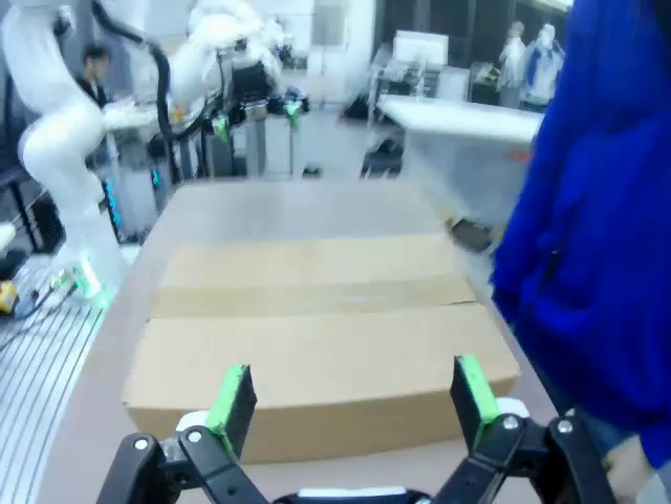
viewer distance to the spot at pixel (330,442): 0.32 meters
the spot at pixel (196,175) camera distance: 2.59 meters
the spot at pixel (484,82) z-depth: 4.07 meters
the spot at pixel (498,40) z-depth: 4.12 meters
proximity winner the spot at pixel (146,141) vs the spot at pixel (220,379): the spot at pixel (220,379)
